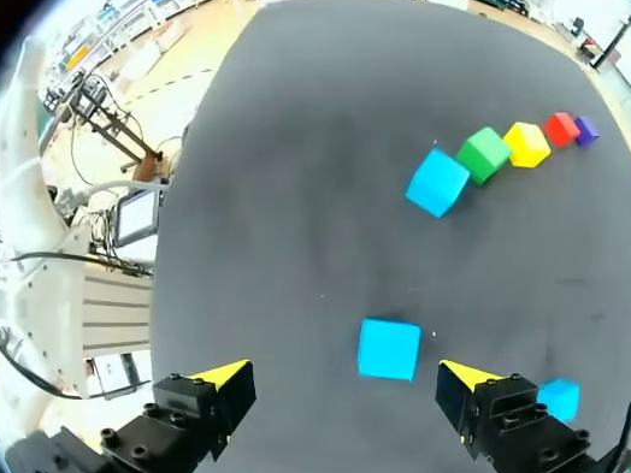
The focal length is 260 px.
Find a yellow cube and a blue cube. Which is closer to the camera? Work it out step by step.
Yellow cube: at (524, 139), depth ~ 15.3 cm
Blue cube: at (388, 349), depth ~ 12.9 cm
Depths: 12.9 < 15.3
Closer to the camera: blue cube
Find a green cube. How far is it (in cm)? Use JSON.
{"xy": [484, 152], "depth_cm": 14.8}
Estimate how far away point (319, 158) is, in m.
0.176
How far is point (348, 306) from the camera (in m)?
0.161
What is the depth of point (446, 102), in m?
0.186
